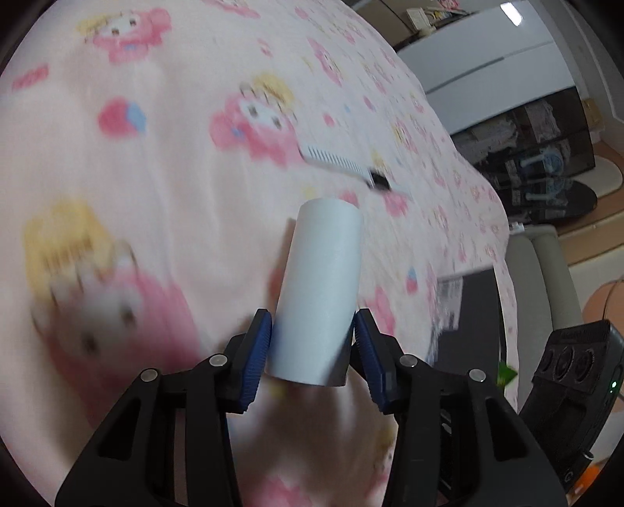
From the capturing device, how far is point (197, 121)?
11.9 cm

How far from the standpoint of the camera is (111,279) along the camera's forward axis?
0.233ft

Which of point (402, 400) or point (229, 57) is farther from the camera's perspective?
point (229, 57)

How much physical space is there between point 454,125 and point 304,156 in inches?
77.23

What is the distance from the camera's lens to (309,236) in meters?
0.126

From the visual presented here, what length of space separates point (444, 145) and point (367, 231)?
30.25 inches

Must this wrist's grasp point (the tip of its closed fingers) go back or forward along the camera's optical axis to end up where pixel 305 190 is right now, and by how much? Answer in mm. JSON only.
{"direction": "forward", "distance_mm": 44}

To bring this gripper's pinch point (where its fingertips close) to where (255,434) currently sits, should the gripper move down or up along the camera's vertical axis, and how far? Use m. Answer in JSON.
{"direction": "down", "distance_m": 0.064}

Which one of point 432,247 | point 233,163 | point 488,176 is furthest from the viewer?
point 488,176

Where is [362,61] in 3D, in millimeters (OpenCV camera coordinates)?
(120, -445, 410)

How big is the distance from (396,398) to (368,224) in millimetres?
185

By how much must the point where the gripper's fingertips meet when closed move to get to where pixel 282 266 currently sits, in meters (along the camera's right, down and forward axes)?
(-0.017, -0.027, 0.014)

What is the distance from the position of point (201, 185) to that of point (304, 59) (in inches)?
9.07

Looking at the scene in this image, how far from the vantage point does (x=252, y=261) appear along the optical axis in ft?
0.431

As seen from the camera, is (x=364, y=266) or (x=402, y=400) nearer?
(x=402, y=400)

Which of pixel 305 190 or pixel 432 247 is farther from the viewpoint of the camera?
pixel 432 247

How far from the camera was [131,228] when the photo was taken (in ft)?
0.274

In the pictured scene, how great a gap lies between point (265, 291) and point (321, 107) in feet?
0.654

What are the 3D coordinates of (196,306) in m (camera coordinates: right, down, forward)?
(-0.054, 0.025, 0.103)

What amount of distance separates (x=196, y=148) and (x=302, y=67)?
18.5 cm

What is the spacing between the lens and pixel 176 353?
0.285 ft

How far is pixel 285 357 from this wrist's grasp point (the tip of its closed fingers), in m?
0.030

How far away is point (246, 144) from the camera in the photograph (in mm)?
143

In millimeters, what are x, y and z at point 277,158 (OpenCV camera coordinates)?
(-24, -69, 161)

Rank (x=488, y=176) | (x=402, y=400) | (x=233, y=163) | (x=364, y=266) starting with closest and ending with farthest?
1. (x=402, y=400)
2. (x=233, y=163)
3. (x=364, y=266)
4. (x=488, y=176)

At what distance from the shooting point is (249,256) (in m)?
0.131

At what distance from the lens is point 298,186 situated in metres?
0.170
